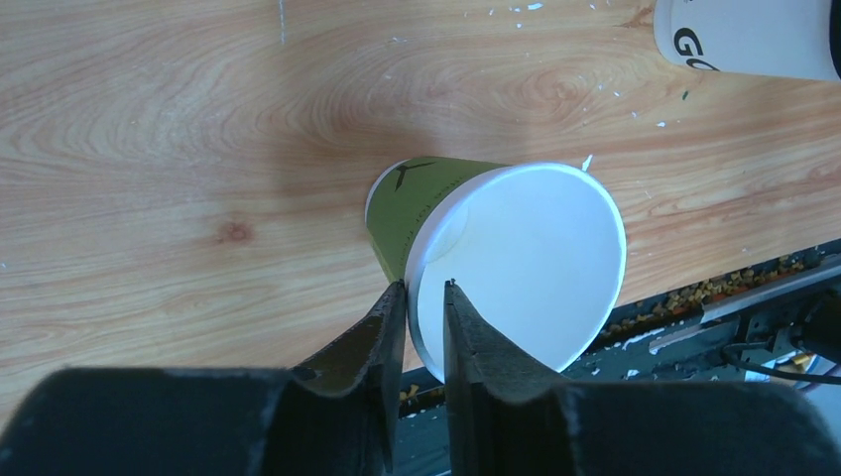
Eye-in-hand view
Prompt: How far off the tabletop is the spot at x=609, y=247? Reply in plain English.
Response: Its height is 109 millimetres.

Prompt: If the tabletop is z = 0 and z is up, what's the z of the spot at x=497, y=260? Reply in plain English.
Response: It's 54 millimetres up.

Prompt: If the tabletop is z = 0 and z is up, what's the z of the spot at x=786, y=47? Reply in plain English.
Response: Its height is 83 millimetres.

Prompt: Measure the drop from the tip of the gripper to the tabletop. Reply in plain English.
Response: The drop is 99 millimetres.

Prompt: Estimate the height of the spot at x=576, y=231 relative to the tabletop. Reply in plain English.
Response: Its height is 96 millimetres.

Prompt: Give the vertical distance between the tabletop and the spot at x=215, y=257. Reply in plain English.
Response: It's 0 millimetres up.

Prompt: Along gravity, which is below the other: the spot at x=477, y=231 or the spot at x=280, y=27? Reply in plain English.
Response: The spot at x=280, y=27 is lower.

